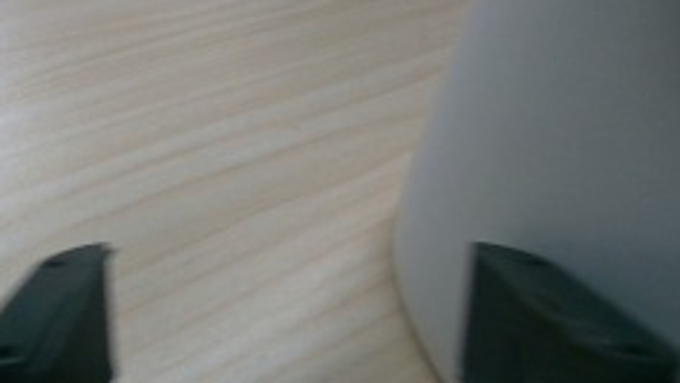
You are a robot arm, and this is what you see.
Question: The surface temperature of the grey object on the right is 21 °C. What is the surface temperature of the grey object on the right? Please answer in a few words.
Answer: 21 °C

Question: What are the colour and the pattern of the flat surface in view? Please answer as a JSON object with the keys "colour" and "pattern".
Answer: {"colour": "light beige", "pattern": "wood grain"}

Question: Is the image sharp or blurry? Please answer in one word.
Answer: Blurry

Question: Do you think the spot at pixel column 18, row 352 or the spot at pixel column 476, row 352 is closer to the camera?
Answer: spot at pixel column 18, row 352

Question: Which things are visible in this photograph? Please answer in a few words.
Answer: Grey curved object, wood-grain surface, dark gripper fingers

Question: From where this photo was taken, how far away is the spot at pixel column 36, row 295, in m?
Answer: 0.076

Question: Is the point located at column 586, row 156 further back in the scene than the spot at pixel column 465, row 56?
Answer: no

